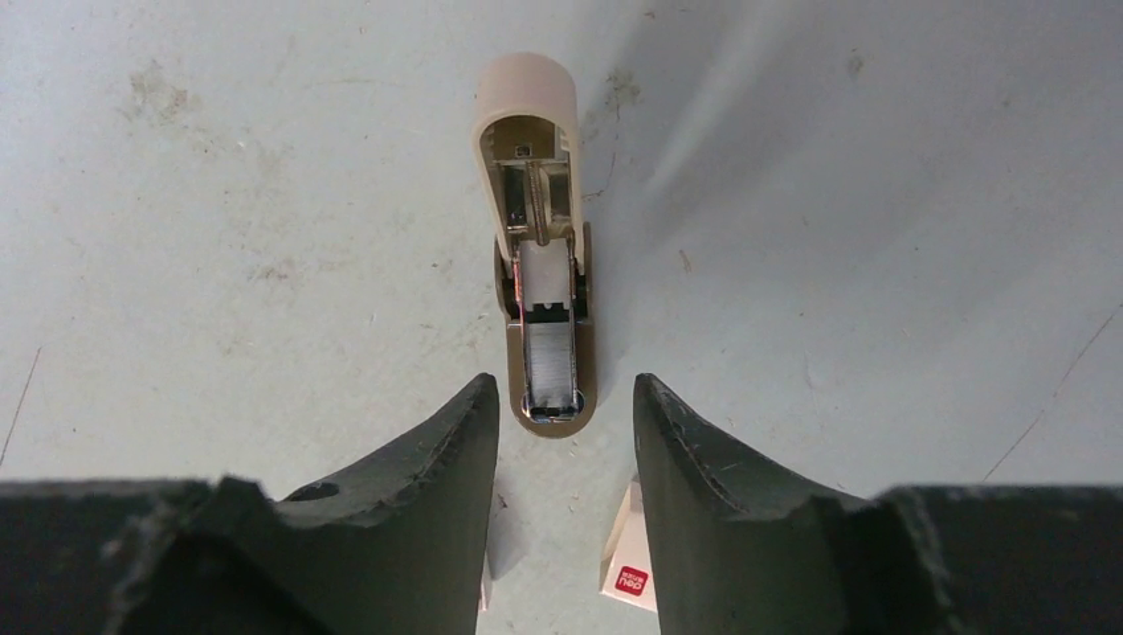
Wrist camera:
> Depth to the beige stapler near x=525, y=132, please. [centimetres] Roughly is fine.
roughly 12 centimetres
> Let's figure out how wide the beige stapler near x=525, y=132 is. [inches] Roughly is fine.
roughly 1 inch
